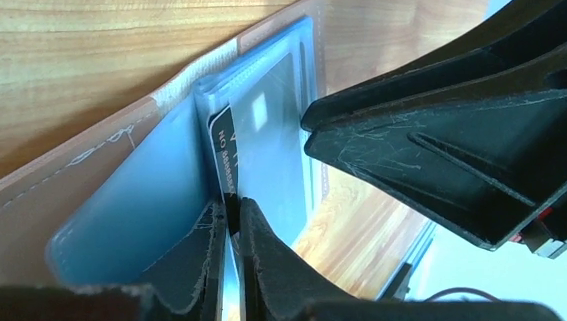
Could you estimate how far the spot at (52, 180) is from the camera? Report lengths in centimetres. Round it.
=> approximately 9 centimetres
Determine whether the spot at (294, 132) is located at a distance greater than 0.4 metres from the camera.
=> no
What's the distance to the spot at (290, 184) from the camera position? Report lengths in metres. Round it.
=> approximately 0.19 metres
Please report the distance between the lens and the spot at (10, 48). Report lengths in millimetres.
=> approximately 80 millimetres
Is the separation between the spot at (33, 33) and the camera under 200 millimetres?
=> yes
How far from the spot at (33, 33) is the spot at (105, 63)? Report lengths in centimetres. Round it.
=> approximately 2 centimetres
